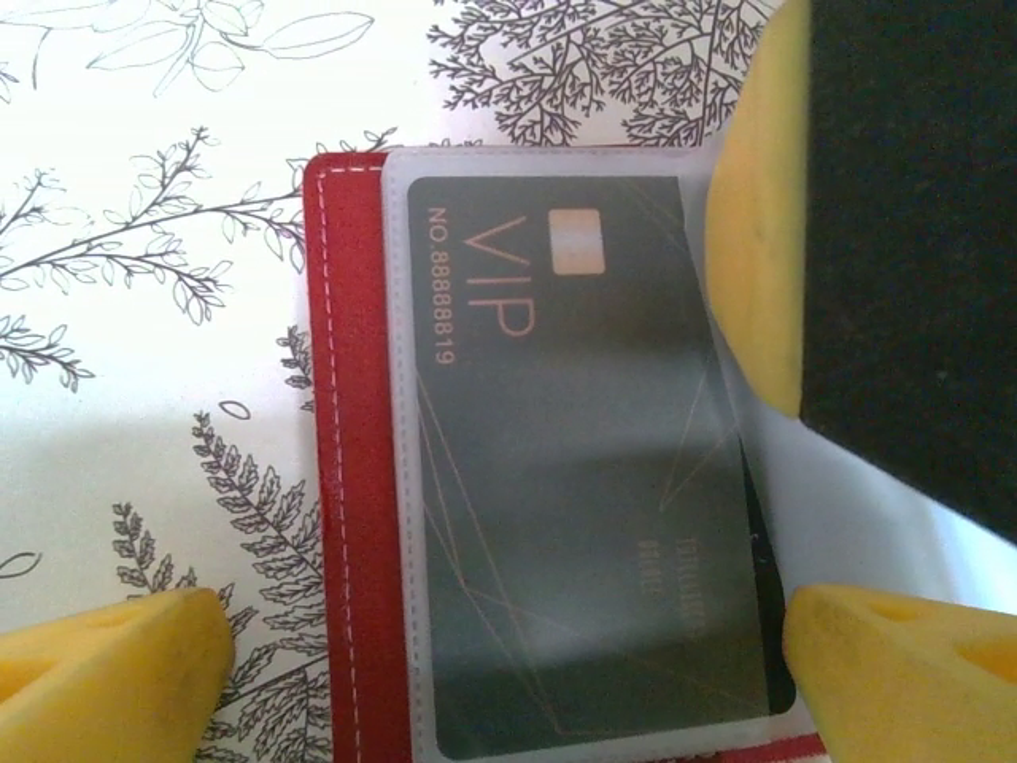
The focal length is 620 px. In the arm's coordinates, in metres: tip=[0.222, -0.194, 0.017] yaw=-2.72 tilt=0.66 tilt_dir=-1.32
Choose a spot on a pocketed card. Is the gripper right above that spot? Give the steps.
Pocketed card: at (595, 603)
Going straight down, the gripper lands at: (525, 609)
Gap right in the picture ≈ 0.010 m
Gap up in the picture ≈ 0.002 m
Picture right, in the arm's axes = (cos(yaw), sin(yaw)) = (cos(-2.72), sin(-2.72)) = (-0.912, -0.409)
Picture up, in the arm's axes = (-sin(yaw), cos(yaw)) = (0.409, -0.912)
Move = gap right × picture right + gap up × picture up = 0.010 × (-0.912, -0.409) + 0.002 × (0.409, -0.912) = (-0.008, -0.006) m
Target = tip + move = (0.222, -0.194) + (-0.008, -0.006) = (0.214, -0.200) m
Distance to move = √((-0.008)² + (-0.006)²) = 0.010 m
Lined up (within 0.02 m)? 0.010 < 0.02, so yes
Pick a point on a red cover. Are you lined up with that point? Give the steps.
Red cover: at (340, 182)
Going straight down, the gripper lands at: (525, 609)
Gap right in the picture ≈ -0.030 m
Gap up in the picture ≈ 0.068 m
Picture right, in the arm's axes = (cos(yaw), sin(yaw)) = (cos(-2.72), sin(-2.72)) = (-0.912, -0.409)
Picture up, in the arm's axes = (-sin(yaw), cos(yaw)) = (0.409, -0.912)
Move = gap right × picture right + gap up × picture up = -0.030 × (-0.912, -0.409) + 0.068 × (0.409, -0.912) = (0.055, -0.050) m
Target = tip + move = (0.222, -0.194) + (0.055, -0.050) = (0.277, -0.244) m
Distance to move = √(0.055² + (-0.050)²) = 0.074 m
Lined up (within 0.02 m)? 0.074 ≥ 0.02, so no
